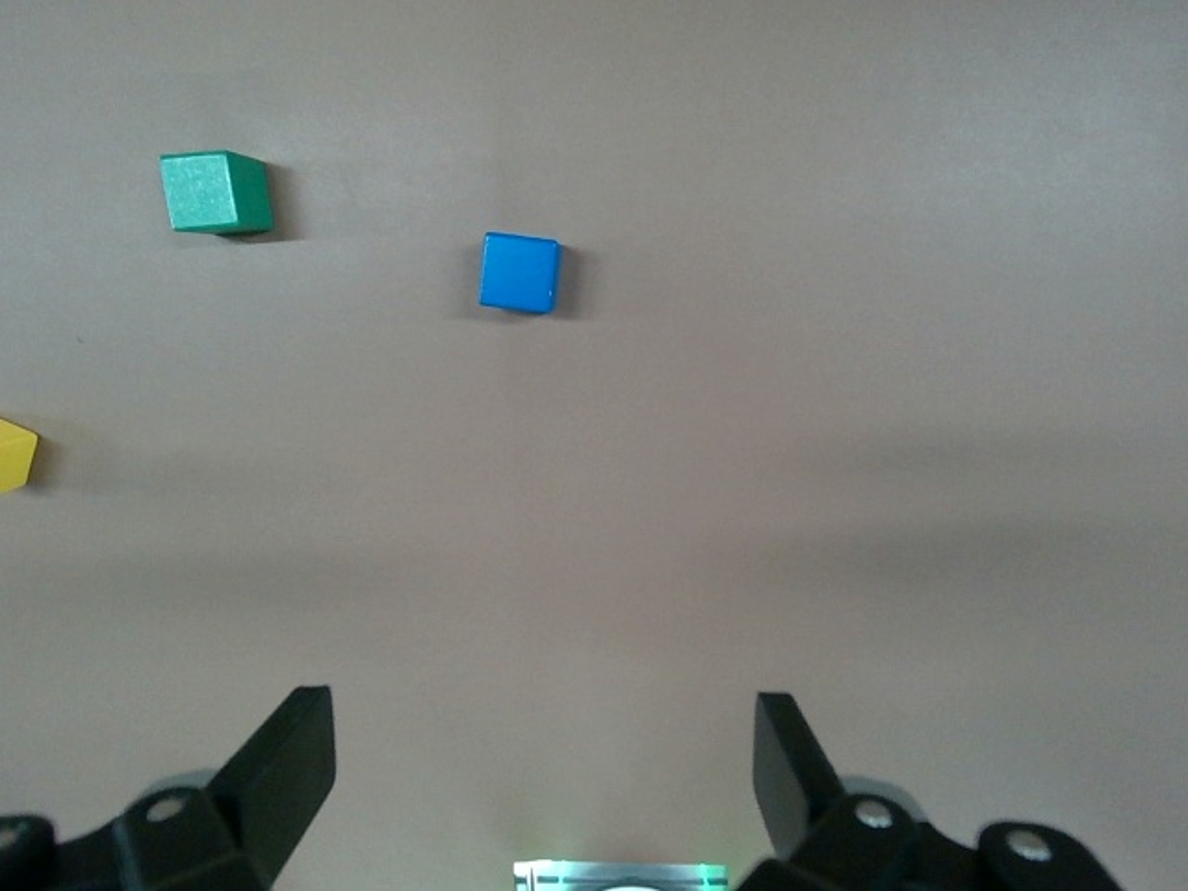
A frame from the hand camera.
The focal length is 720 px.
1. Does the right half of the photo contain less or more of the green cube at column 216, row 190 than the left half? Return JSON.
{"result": "less"}
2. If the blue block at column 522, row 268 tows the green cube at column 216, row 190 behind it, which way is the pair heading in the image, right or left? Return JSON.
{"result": "right"}
